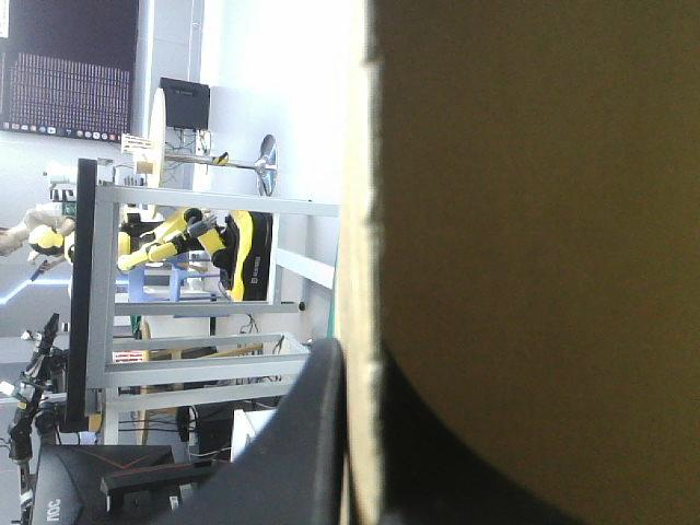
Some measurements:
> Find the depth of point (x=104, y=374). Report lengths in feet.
approx. 5.8 ft
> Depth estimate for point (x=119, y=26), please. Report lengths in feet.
approx. 17.2 ft
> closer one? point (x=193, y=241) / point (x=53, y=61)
point (x=193, y=241)
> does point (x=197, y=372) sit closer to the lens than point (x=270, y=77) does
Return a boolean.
true
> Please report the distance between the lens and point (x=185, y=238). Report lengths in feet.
approx. 11.5 ft
